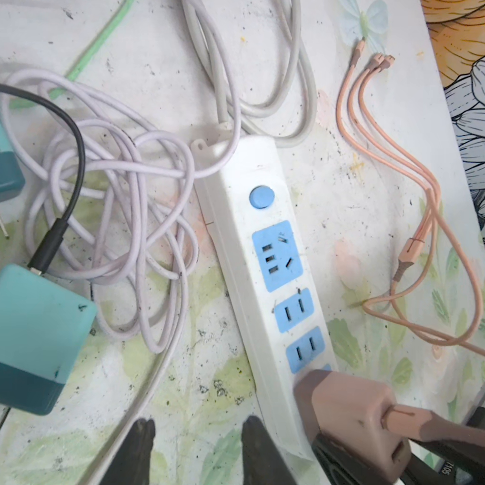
Which direction, right or left from the camera's perspective, does the teal charger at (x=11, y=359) travel if someone pushes it directly away from the white power strip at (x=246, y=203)? Answer: left
Moving the white power strip only sideways to close the gap with the teal charger, does it go left or right? Answer: left
If you cropped rows off the bottom of the photo one at a time, which of the white power strip or the teal charger would disappear first? Answer: the teal charger
